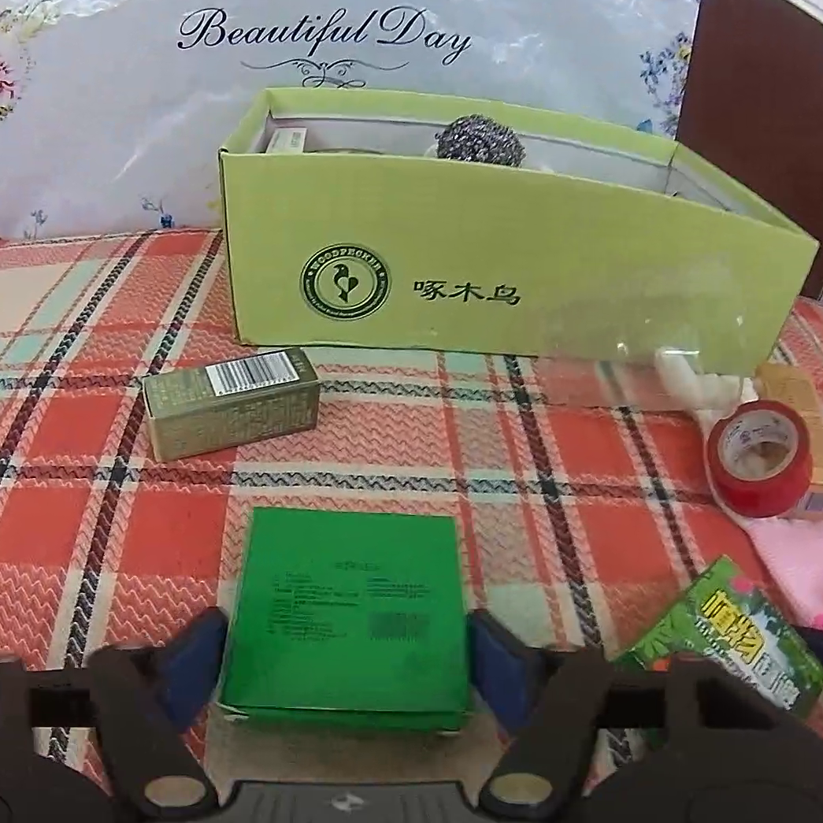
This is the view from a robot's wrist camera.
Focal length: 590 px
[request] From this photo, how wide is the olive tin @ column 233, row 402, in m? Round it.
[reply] 0.03 m
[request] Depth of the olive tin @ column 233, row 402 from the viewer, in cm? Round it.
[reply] 19 cm
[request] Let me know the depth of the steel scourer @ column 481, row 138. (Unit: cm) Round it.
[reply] 26 cm
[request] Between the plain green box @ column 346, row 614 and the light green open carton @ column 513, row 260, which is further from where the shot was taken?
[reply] The light green open carton
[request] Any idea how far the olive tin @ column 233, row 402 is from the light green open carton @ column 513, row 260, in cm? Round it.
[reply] 12 cm
